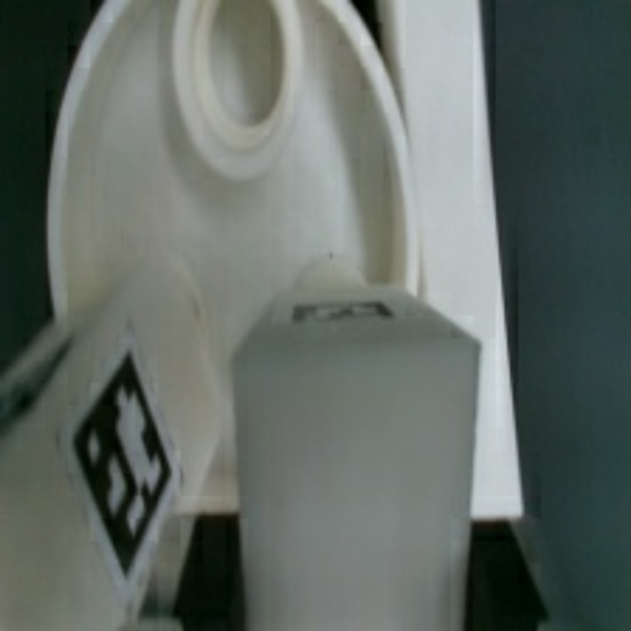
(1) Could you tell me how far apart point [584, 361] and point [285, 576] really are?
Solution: 5.6 inches
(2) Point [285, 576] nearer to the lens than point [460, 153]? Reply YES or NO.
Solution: YES
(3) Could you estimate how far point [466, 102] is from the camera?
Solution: 4.6 inches
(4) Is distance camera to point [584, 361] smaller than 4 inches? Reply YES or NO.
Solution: NO
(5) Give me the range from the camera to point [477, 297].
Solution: 5.0 inches
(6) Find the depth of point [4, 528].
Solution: 3.0 inches
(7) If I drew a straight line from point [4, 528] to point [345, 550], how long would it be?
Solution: 2.3 inches
